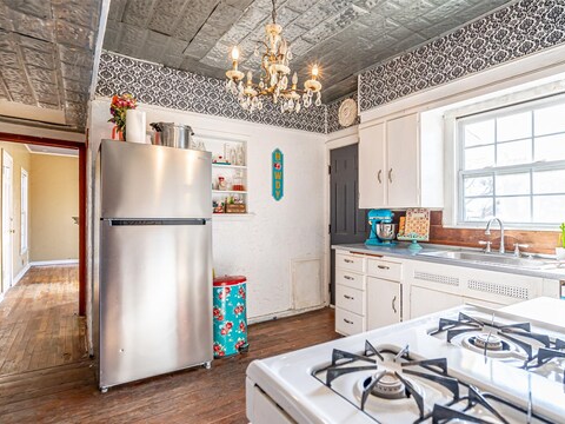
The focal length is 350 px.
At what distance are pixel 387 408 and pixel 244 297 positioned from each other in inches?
107

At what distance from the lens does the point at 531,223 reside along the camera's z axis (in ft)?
8.56

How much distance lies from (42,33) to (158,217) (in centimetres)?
128

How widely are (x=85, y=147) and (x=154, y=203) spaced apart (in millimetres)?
2408

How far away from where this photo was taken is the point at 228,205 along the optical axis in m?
3.91

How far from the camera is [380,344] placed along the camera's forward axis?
0.85 m

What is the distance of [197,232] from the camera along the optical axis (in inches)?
113

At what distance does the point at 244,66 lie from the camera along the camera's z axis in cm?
357

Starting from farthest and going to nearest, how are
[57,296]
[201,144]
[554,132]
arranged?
[57,296] > [201,144] > [554,132]

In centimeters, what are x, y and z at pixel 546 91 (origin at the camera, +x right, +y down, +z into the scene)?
(196, -90, 243)

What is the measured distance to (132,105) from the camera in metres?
2.91

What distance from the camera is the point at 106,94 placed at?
333 cm

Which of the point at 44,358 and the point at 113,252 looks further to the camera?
the point at 44,358

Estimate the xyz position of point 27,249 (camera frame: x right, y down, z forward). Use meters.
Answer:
(-5.57, 0.82, 8.32)

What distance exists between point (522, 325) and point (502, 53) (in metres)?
2.40

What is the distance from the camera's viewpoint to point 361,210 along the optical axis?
160 inches

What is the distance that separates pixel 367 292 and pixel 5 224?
18.6ft

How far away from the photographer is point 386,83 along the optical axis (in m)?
3.45

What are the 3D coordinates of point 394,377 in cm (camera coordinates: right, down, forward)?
(21, 31, 64)

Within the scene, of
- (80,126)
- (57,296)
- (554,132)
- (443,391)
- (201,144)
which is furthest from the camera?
(57,296)

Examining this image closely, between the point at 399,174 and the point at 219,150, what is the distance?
196 centimetres

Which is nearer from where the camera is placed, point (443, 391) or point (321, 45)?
point (443, 391)
